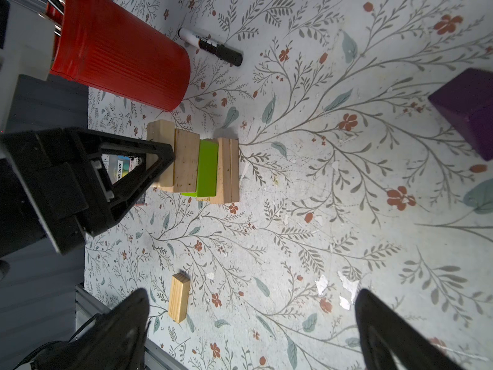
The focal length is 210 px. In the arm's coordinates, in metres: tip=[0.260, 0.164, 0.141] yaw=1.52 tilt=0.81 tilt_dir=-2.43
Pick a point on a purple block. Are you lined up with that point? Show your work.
Purple block: at (484, 101)
Spot straight below the gripper: (331, 246)
Offset right in the picture ≈ 0.101 m
Offset up in the picture ≈ 0.096 m
Picture right, in the arm's axes = (cos(yaw), sin(yaw)) = (cos(1.52), sin(1.52)) = (0.051, 0.999)
Picture up, in the arm's axes = (-sin(yaw), cos(yaw)) = (-0.999, 0.051)
Move = offset right × picture right + offset up × picture up = 0.101 × (0.051, 0.999) + 0.096 × (-0.999, 0.051) = (-0.091, 0.106) m
Target = tip + move = (0.260, 0.164) + (-0.091, 0.106) = (0.169, 0.270) m
Distance to move = √((-0.091)² + 0.106²) = 0.140 m
Lined up (within 0.02 m)? 0.140 ≥ 0.02, so no
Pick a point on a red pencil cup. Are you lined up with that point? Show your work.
Red pencil cup: at (115, 54)
Spot straight below the gripper: (331, 246)
Offset right in the picture ≈ -0.220 m
Offset up in the picture ≈ 0.209 m
Picture right, in the arm's axes = (cos(yaw), sin(yaw)) = (cos(1.52), sin(1.52)) = (0.051, 0.999)
Picture up, in the arm's axes = (-sin(yaw), cos(yaw)) = (-0.999, 0.051)
Move = offset right × picture right + offset up × picture up = -0.220 × (0.051, 0.999) + 0.209 × (-0.999, 0.051) = (-0.220, -0.209) m
Target = tip + move = (0.260, 0.164) + (-0.220, -0.209) = (0.040, -0.045) m
Distance to move = √((-0.220)² + (-0.209)²) = 0.303 m
Lined up (within 0.02 m)? 0.303 ≥ 0.02, so no
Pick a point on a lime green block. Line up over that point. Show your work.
Lime green block: at (208, 147)
Spot straight below the gripper: (331, 246)
Offset right in the picture ≈ -0.121 m
Offset up in the picture ≈ 0.098 m
Picture right, in the arm's axes = (cos(yaw), sin(yaw)) = (cos(1.52), sin(1.52)) = (0.051, 0.999)
Picture up, in the arm's axes = (-sin(yaw), cos(yaw)) = (-0.999, 0.051)
Move = offset right × picture right + offset up × picture up = -0.121 × (0.051, 0.999) + 0.098 × (-0.999, 0.051) = (-0.104, -0.116) m
Target = tip + move = (0.260, 0.164) + (-0.104, -0.116) = (0.156, 0.048) m
Distance to move = √((-0.104)² + (-0.116)²) = 0.156 m
Already lined up (within 0.02 m)? 0.156 ≥ 0.02, so no
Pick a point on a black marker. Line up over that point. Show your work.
Black marker: at (227, 54)
Spot straight below the gripper: (331, 246)
Offset right in the picture ≈ -0.118 m
Offset up in the picture ≈ 0.218 m
Picture right, in the arm's axes = (cos(yaw), sin(yaw)) = (cos(1.52), sin(1.52)) = (0.051, 0.999)
Picture up, in the arm's axes = (-sin(yaw), cos(yaw)) = (-0.999, 0.051)
Move = offset right × picture right + offset up × picture up = -0.118 × (0.051, 0.999) + 0.218 × (-0.999, 0.051) = (-0.224, -0.107) m
Target = tip + move = (0.260, 0.164) + (-0.224, -0.107) = (0.036, 0.057) m
Distance to move = √((-0.224)² + (-0.107)²) = 0.248 m
Already lined up (within 0.02 m)? 0.248 ≥ 0.02, so no
